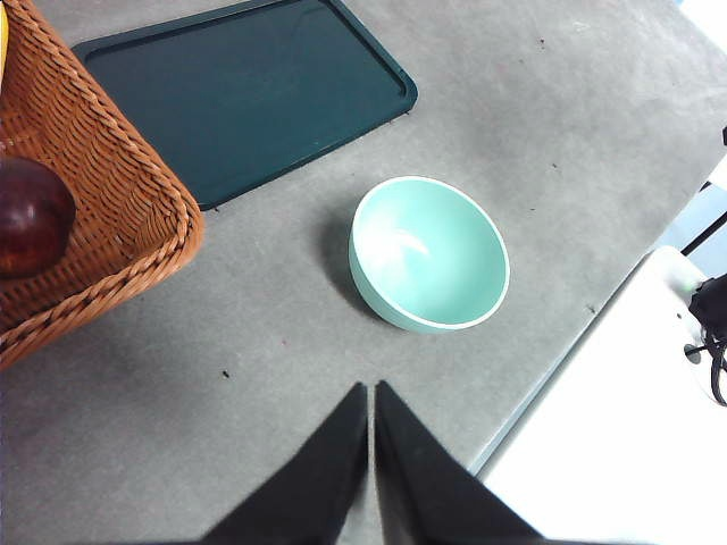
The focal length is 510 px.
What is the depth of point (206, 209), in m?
0.37
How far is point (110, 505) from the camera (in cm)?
27.7
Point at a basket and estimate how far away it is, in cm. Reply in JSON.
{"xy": [115, 193], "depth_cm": 32.4}
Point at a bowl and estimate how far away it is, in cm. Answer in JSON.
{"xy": [428, 253], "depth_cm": 42.7}
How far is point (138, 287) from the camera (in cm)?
27.4
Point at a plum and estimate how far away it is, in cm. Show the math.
Pixel: (28, 219)
Opposite edges: (38, 162), (38, 274)
Apparent span = 274 − 162 = 112 px
Physical span ≈ 6.0 cm
Depth = focal length × physical span ÷ apparent span = 510 × 6.0 ÷ 112 = 27.3 cm
